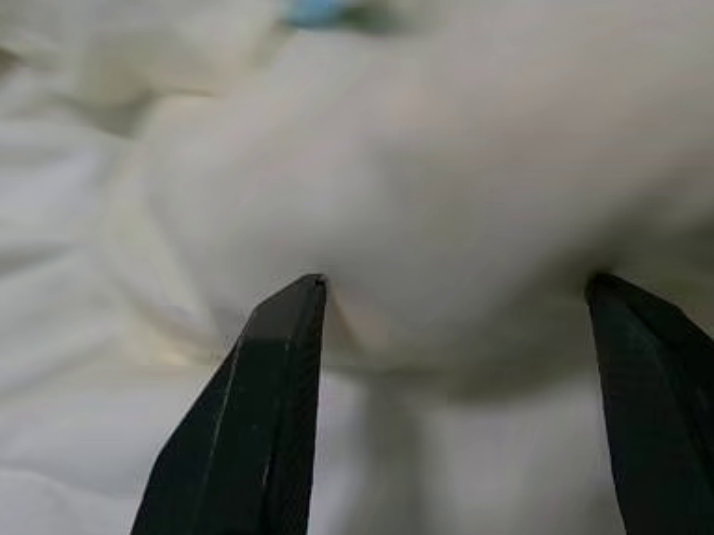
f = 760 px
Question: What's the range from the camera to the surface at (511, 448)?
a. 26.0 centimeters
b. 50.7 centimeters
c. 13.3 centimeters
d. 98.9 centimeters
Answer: c.

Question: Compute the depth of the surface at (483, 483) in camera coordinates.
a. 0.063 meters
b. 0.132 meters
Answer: b.

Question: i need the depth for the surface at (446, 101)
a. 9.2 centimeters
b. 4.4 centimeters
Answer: a.

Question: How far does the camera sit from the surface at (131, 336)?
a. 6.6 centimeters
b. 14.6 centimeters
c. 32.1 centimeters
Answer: b.

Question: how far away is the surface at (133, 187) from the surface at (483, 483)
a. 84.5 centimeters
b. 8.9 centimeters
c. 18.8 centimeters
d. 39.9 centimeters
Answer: b.

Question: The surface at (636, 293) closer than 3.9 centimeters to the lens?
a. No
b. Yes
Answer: a.

